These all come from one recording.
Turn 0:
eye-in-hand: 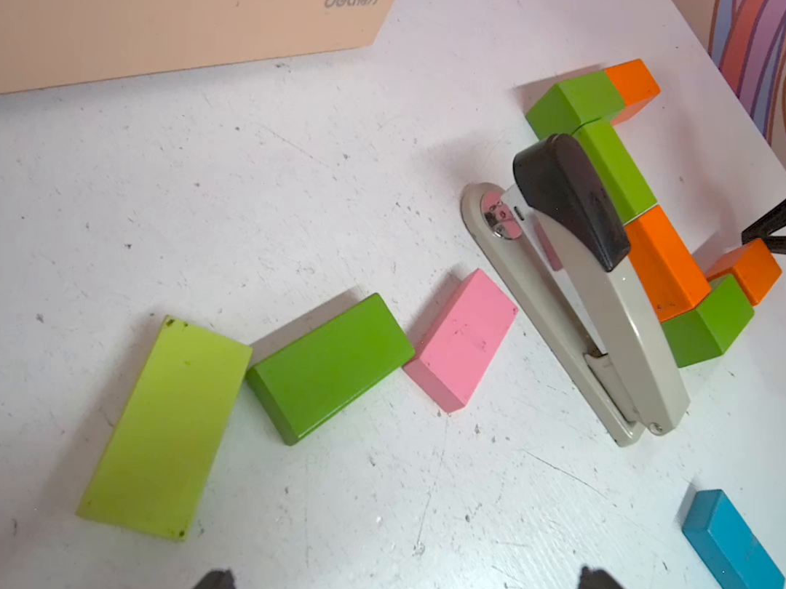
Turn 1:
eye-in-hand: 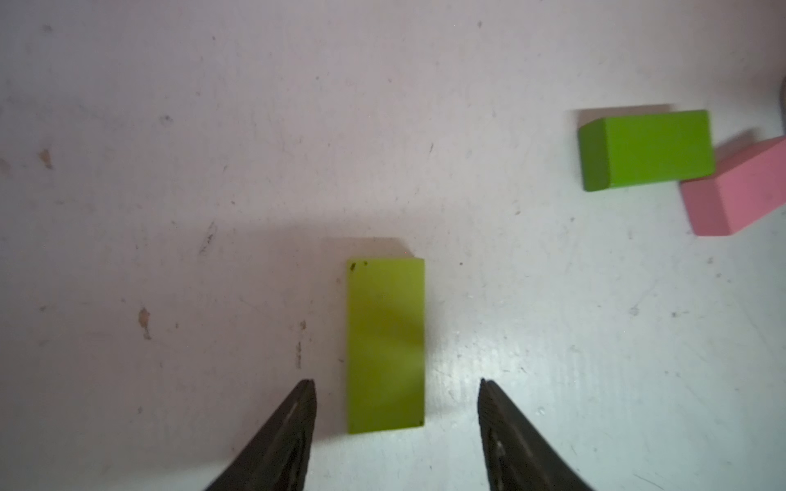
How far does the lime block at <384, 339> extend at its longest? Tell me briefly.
The maximum extent of the lime block at <384, 339> is roughly 6.0 cm.
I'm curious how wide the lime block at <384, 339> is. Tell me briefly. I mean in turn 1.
The lime block at <384, 339> measures 2.9 cm across.
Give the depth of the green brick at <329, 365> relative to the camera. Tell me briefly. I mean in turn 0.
Looking through the camera, the green brick at <329, 365> is about 17.7 cm away.
